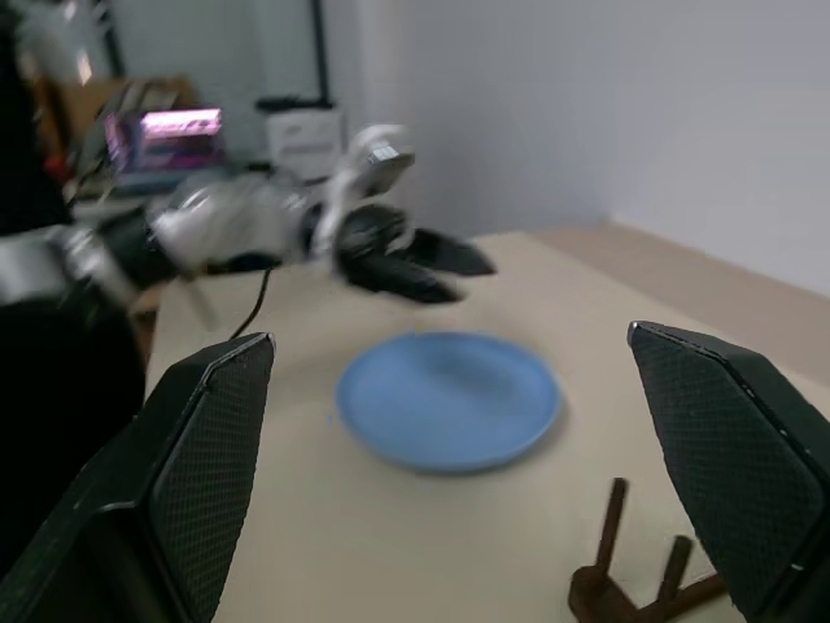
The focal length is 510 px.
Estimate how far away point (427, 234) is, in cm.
43.5
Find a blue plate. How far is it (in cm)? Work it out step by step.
Position in the image: (454, 403)
Endpoints: (339, 403), (559, 403)
Size in pixels = 559 - 339 = 220 px
Physical size: about 17.6 cm
Distance = focal length * physical size / size in pixels = 510 * 17.6 / 220 = 40.8 cm
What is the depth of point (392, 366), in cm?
47.6
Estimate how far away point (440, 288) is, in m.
0.38
